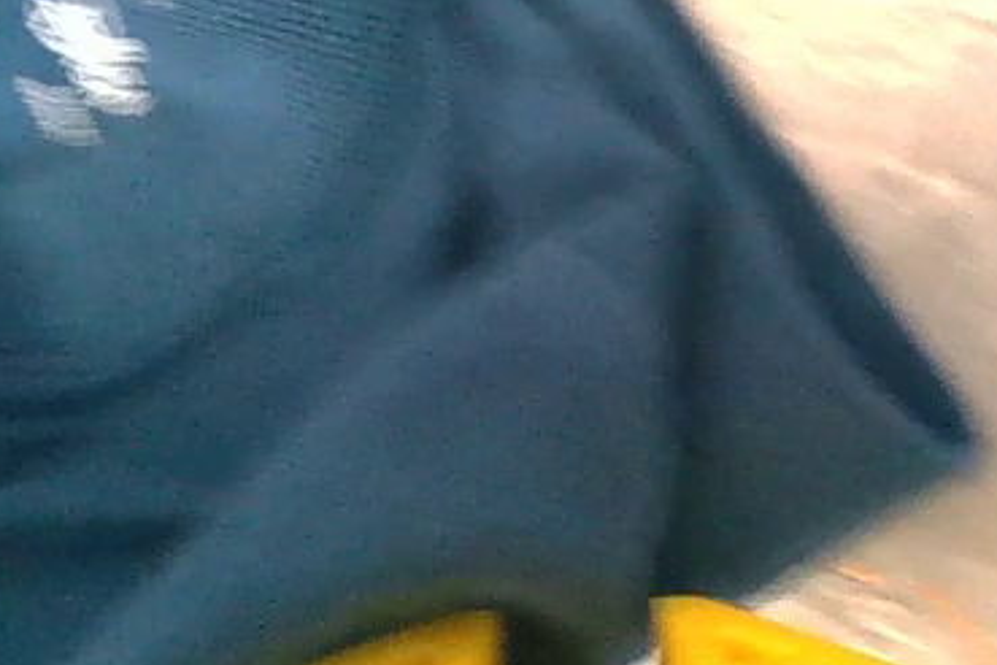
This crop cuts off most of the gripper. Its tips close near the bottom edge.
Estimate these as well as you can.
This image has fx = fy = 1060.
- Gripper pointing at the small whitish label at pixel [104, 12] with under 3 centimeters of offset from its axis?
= No.
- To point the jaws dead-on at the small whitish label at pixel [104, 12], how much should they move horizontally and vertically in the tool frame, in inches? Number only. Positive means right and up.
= (-2.0, 1.9)
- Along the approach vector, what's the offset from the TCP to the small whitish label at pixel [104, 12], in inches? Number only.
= 1.8
